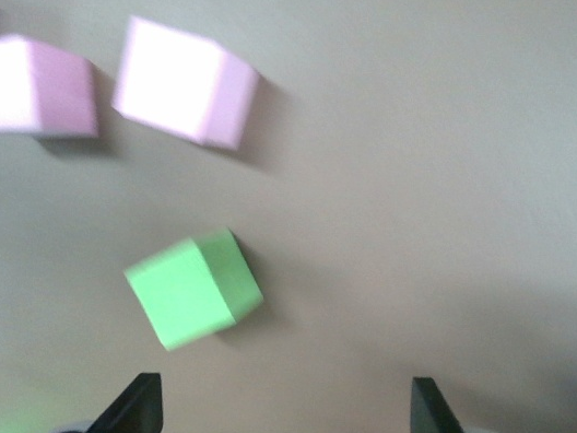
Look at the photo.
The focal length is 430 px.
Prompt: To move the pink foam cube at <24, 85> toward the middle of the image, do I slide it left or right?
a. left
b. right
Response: b

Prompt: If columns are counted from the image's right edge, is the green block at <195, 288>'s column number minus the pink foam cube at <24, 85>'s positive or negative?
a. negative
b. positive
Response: a

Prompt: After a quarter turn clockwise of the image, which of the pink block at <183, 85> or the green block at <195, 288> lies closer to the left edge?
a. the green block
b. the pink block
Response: a

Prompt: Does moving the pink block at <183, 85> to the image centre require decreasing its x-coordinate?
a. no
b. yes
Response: a

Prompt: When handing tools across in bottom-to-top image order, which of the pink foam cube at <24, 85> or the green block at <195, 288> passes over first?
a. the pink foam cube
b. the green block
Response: b

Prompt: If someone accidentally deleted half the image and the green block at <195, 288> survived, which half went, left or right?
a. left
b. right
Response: b

